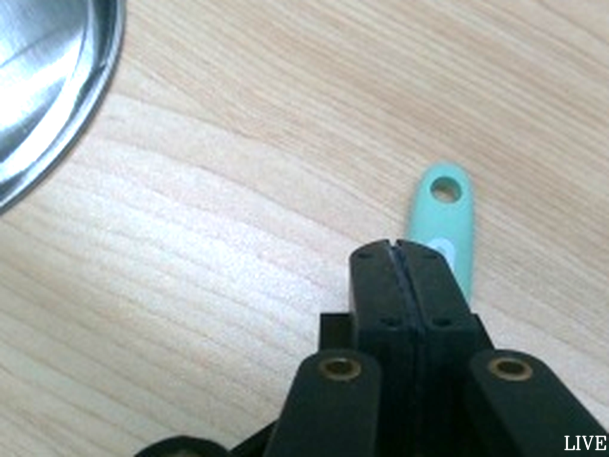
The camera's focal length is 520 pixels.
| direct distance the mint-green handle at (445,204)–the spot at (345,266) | 3.1 cm |
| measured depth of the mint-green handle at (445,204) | 13.2 cm |
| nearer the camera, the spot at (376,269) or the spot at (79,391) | the spot at (376,269) |
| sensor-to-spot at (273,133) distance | 14.7 cm |
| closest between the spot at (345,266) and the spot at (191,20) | the spot at (345,266) |
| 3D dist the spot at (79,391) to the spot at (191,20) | 10.9 cm |
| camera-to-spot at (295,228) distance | 13.7 cm |
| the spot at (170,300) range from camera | 13.2 cm |
